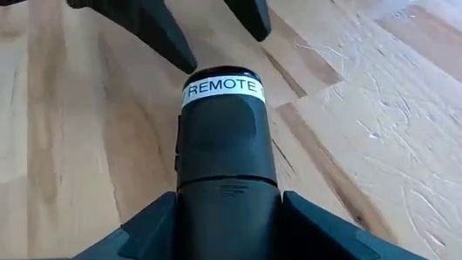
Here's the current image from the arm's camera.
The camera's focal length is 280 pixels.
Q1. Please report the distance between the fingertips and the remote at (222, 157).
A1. Roughly 0.8 inches.

